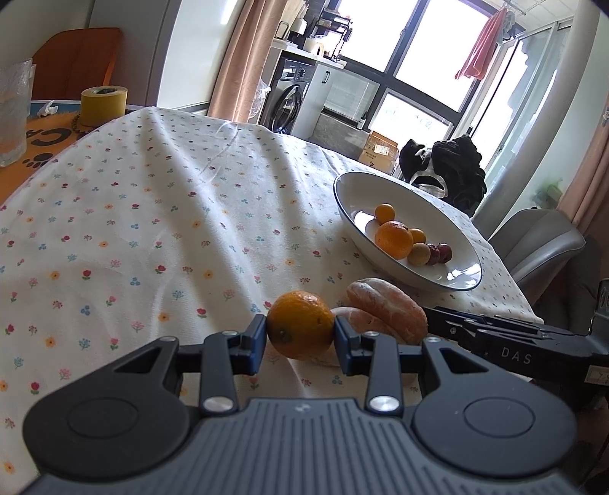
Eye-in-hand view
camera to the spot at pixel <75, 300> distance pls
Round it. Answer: Around 5 inches.
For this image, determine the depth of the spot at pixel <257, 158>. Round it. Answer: Around 15 inches.
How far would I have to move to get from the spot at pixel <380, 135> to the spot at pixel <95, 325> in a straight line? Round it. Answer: Around 107 inches.
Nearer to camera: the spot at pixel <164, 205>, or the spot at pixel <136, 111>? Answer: The spot at pixel <164, 205>.
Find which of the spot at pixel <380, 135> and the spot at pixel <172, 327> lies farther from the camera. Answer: The spot at pixel <380, 135>.
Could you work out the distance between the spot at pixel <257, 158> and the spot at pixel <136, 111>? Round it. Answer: Around 9 inches.
